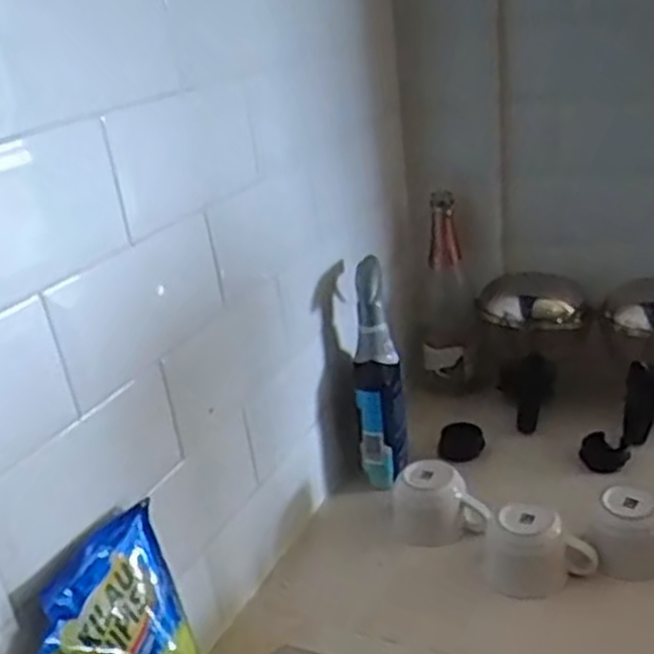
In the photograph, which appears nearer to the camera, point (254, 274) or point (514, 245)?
point (254, 274)

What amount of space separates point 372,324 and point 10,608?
51.0 centimetres

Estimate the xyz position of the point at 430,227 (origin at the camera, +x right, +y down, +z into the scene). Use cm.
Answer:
(14.4, -13.7, 109.4)

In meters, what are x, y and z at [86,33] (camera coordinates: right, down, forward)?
(-0.174, -0.212, 0.601)

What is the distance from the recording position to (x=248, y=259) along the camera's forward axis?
2.571ft

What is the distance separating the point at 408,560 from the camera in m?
0.868

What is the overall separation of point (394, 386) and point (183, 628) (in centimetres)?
41.0

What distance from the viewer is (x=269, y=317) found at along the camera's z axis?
82.7 centimetres

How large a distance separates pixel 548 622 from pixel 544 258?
55.1cm

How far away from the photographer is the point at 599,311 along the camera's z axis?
108.9cm

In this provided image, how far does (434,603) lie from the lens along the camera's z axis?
31.58 inches

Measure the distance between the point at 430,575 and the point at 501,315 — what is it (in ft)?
1.227

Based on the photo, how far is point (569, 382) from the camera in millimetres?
1087

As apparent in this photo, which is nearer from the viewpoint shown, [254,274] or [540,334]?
[254,274]

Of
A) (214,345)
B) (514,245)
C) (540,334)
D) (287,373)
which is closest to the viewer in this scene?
(214,345)

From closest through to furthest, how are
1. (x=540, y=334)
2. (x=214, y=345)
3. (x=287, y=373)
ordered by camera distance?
(x=214, y=345), (x=287, y=373), (x=540, y=334)

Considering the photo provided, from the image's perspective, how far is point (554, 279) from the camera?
1115 mm

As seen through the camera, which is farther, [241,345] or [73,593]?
[241,345]

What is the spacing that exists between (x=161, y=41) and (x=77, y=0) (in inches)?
3.56

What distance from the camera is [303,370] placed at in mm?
901

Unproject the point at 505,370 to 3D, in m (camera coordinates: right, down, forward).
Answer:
(0.254, 0.062, 1.108)

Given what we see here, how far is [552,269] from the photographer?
44.64 inches

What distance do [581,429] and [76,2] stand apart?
0.795 meters
